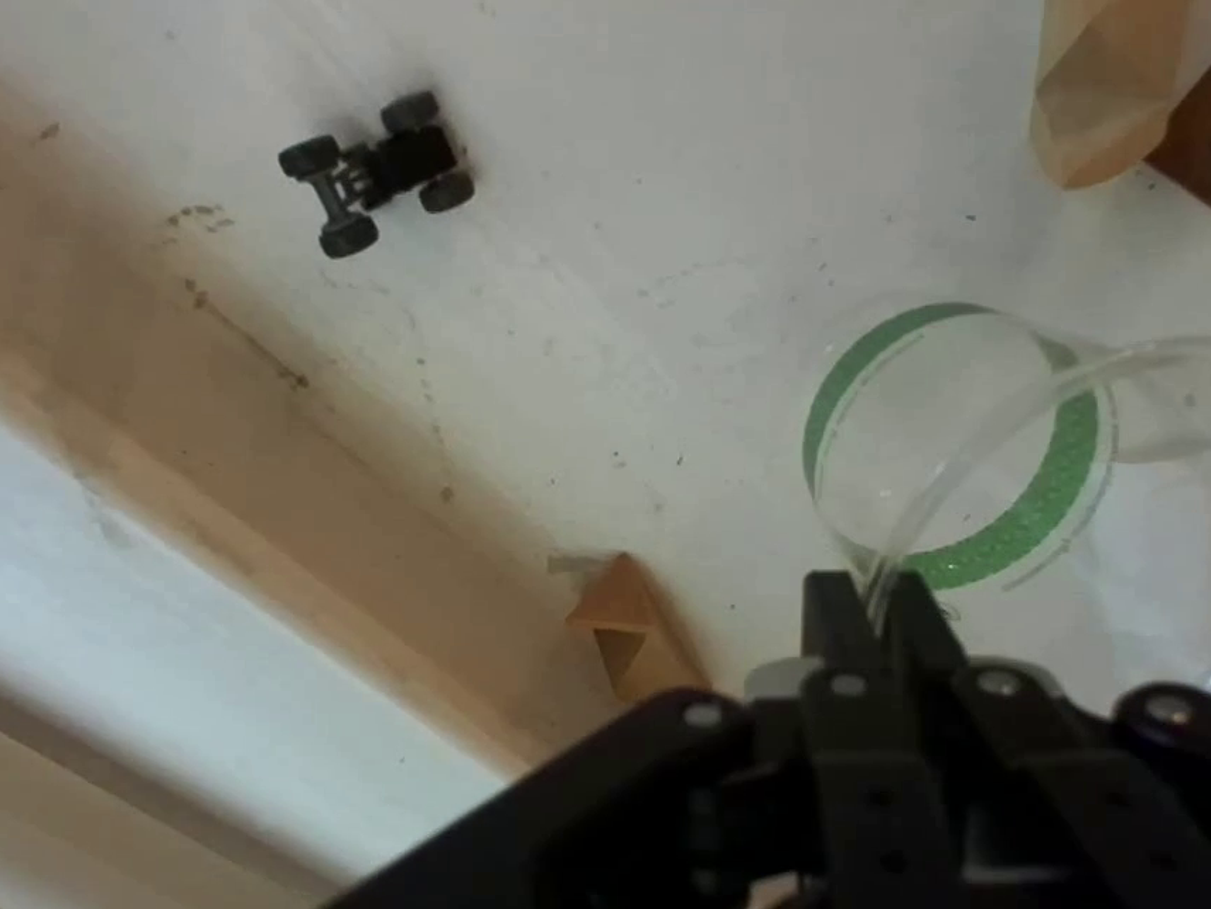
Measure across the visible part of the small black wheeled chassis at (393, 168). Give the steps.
True span ≈ 3.4 cm
Endpoints: (320, 201), (455, 141)
Span in pixels = √((455 - 320)² + (201 - 141)²) = 148 px
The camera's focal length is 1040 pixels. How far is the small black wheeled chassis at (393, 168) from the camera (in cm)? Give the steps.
Distance = focal length · true span / span in pixels = 1040 · 3.4 / 148 = 23.9 cm
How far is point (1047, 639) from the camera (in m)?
0.35
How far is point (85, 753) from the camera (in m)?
0.23
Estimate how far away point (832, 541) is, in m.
0.32
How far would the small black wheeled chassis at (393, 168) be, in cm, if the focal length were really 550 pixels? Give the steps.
Distance = focal length · true span / span in pixels = 550 · 3.4 / 148 = 12.6 cm
